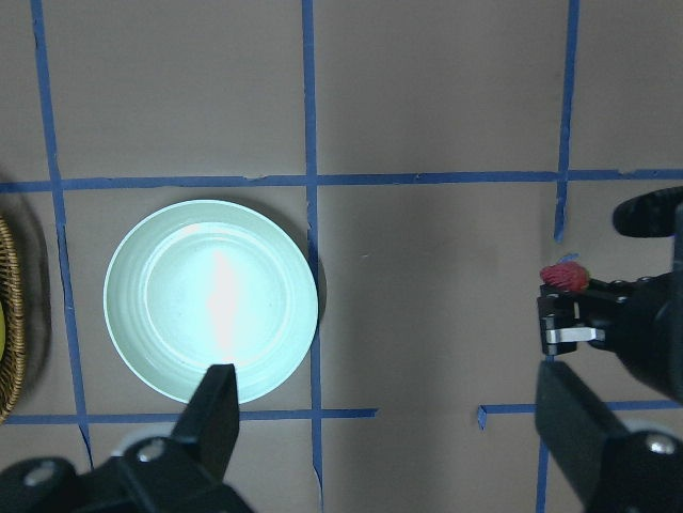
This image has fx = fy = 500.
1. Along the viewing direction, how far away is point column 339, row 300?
approx. 49.1 centimeters
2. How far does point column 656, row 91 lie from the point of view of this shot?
approx. 46.1 centimeters
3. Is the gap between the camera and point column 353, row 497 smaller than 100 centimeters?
yes
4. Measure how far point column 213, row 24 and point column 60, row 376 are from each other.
approx. 37.2 centimeters
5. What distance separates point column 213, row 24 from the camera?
approx. 44.1 centimeters
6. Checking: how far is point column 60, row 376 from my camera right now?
approx. 49.8 centimeters
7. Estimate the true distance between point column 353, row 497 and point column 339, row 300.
approx. 21.7 centimeters
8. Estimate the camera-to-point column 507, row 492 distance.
approx. 53.5 centimeters
